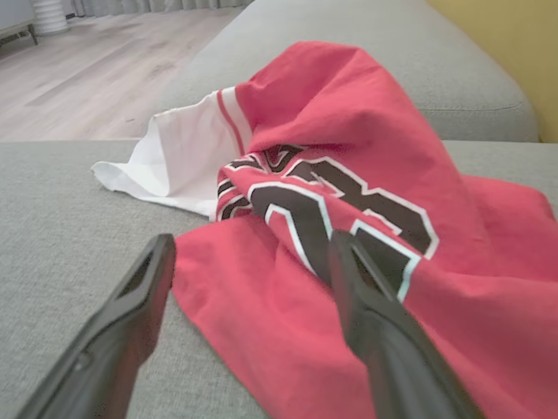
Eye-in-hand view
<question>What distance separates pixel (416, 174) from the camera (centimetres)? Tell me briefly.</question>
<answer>18.5 centimetres.</answer>
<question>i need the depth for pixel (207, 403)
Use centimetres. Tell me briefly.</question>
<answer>15.0 centimetres, roughly.</answer>
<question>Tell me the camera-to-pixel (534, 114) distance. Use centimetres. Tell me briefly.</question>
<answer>Its depth is about 54.2 centimetres.</answer>
